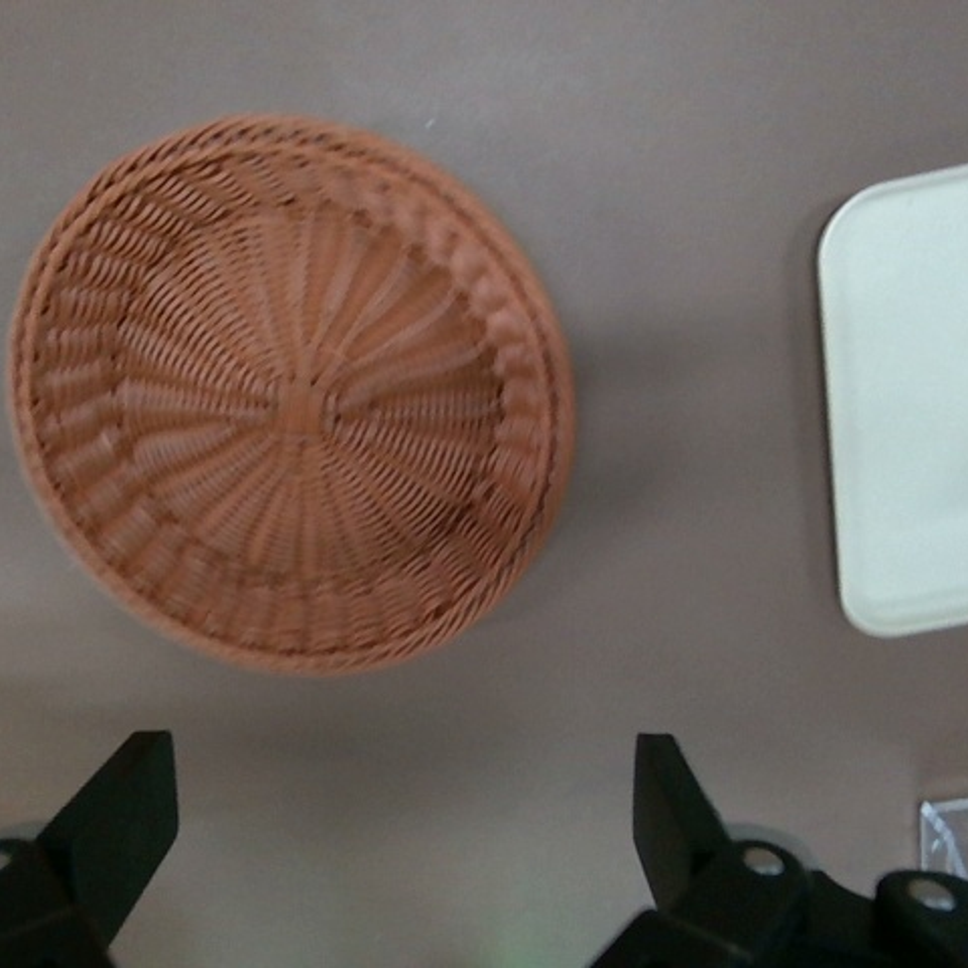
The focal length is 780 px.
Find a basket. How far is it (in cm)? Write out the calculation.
Pixel: (289, 392)
Opposite edges: (11, 395), (573, 395)
Size in pixels = 573 - 11 = 562 px
Actual size ≈ 28.7 cm
Distance from the camera = focal length * actual size / size in pixels = 780 * 28.7 / 562 = 39.8 cm
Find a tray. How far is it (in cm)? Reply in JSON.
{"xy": [958, 424], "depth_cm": 44.6}
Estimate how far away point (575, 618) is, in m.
0.496
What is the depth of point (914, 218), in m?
0.410
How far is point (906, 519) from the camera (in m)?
0.467
